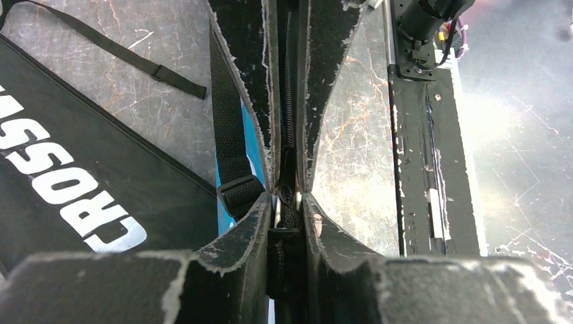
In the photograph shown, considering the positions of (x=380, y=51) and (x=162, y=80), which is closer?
(x=162, y=80)

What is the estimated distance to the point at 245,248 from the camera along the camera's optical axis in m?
0.081

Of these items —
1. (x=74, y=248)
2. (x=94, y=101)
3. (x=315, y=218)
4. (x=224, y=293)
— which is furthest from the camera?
(x=94, y=101)

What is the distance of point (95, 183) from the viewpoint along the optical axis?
0.336 meters

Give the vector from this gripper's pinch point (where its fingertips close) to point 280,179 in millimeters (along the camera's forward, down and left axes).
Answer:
(-29, -12, 2)

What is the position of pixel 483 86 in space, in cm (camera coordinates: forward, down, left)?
(50.9, -13.4, -33.7)

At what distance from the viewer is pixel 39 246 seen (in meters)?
0.299

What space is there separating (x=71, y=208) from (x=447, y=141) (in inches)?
20.18

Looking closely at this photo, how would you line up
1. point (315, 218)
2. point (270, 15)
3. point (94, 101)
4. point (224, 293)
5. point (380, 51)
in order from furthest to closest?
point (380, 51)
point (94, 101)
point (315, 218)
point (270, 15)
point (224, 293)

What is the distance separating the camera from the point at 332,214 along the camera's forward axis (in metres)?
0.392

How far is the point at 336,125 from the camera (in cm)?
43.5

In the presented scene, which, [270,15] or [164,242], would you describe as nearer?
[270,15]

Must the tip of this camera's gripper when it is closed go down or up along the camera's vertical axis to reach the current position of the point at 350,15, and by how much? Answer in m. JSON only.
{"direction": "up", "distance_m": 0.058}

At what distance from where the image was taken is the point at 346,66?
0.471 m

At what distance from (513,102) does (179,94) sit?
556mm

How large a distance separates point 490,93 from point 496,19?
184 millimetres

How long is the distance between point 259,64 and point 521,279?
7.5cm

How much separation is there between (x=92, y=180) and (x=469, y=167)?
1.703 ft

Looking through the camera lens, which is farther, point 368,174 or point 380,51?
point 380,51

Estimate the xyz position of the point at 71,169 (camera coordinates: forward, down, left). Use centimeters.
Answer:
(33.6, 0.7, 25.3)

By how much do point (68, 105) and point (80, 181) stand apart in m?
0.106

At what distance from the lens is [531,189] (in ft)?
1.503

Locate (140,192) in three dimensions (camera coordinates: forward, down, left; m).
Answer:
(0.345, 0.035, 0.178)

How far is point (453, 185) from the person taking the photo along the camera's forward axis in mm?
435

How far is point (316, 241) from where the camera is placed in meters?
0.086

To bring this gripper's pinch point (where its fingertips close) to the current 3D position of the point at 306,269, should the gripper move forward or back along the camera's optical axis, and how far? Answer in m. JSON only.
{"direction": "back", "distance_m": 0.046}

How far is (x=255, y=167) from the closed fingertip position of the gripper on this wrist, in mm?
26
